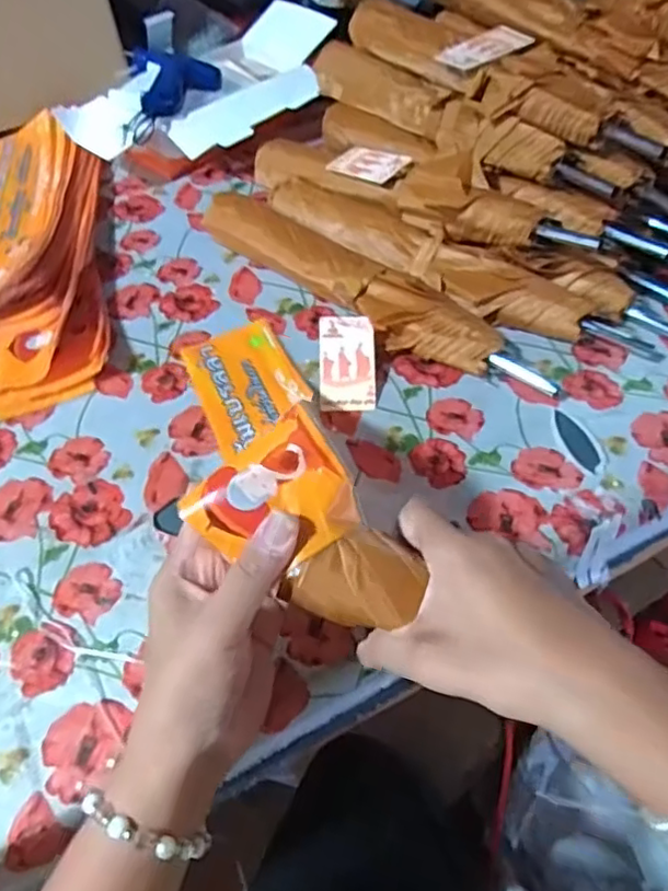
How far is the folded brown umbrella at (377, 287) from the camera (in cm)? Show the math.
Edges: (208, 207), (556, 395)
Actual size ≈ 32.0 cm
Size in the image = √((556 − 208)² + (395 − 207)²) = 396 px
Focal length ≈ 650 px
Depth = focal length × actual size / size in the image = 650 × 32.0 / 396 = 52.5 cm
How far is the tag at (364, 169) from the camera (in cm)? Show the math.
Edges: (326, 169), (412, 158)
Actual size ≈ 7.5 cm
Size in the image = √((412 − 326)² + (169 − 158)²) = 87 px
Depth = focal length × actual size / size in the image = 650 × 7.5 / 87 = 56.0 cm
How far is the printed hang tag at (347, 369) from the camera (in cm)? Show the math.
Edges: (347, 316), (347, 411)
Actual size ≈ 7.1 cm
Size in the image = 411 − 316 = 95 px
Depth = focal length × actual size / size in the image = 650 × 7.1 / 95 = 48.6 cm
